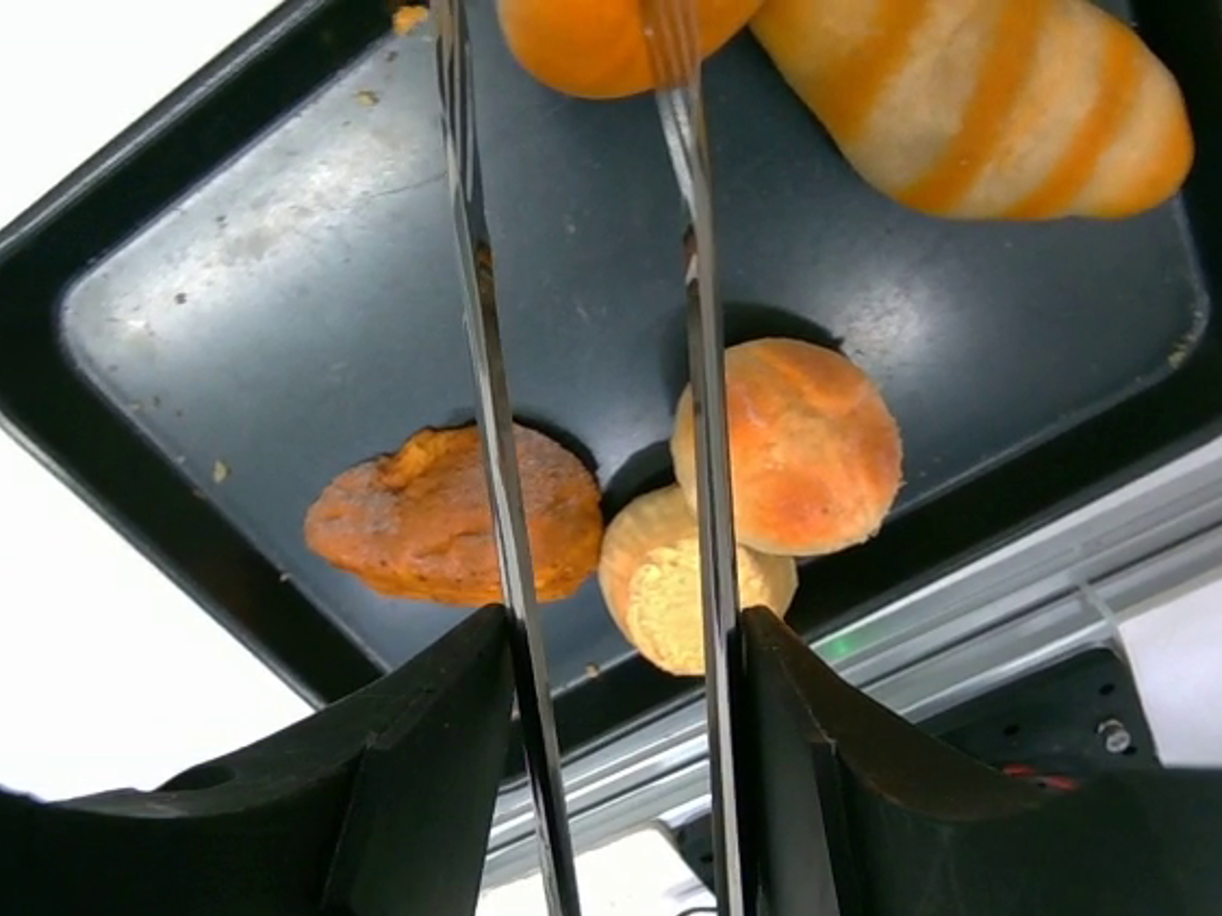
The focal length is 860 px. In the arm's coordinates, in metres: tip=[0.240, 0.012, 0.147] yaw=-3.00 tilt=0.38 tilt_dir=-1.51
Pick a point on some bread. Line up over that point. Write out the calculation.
Bread: at (1016, 109)
Where the gripper would land: (627, 369)
Offset right in the image ~ 0.094 m
Offset up in the image ~ 0.078 m
Image right, in the arm's axes = (cos(yaw), sin(yaw)) = (cos(-3.00), sin(-3.00)) = (-0.990, -0.141)
Image up, in the arm's axes = (-sin(yaw), cos(yaw)) = (0.141, -0.990)
Move = offset right * image right + offset up * image up = 0.094 * (-0.990, -0.141) + 0.078 * (0.141, -0.990) = (-0.082, -0.090) m
Target = tip + move = (0.240, 0.012) + (-0.082, -0.090) = (0.158, -0.078) m
Distance to move = sqrt((-0.082)**2 + (-0.090)**2) = 0.122 m
Already lined up (within 0.02 m)? 0.122 >= 0.02, so no
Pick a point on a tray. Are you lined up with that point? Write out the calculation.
Tray: at (215, 324)
Where the gripper would land: (627, 369)
Offset right in the image ~ -0.124 m
Offset up in the image ~ 0.017 m
Image right, in the arm's axes = (cos(yaw), sin(yaw)) = (cos(-3.00), sin(-3.00)) = (-0.990, -0.141)
Image up, in the arm's axes = (-sin(yaw), cos(yaw)) = (0.141, -0.990)
Move = offset right * image right + offset up * image up = -0.124 * (-0.990, -0.141) + 0.017 * (0.141, -0.990) = (0.125, 0.001) m
Target = tip + move = (0.240, 0.012) + (0.125, 0.001) = (0.365, 0.013) m
Distance to move = sqrt(0.125**2 + 0.001**2) = 0.125 m
Lined up (within 0.02 m)? 0.125 >= 0.02, so no
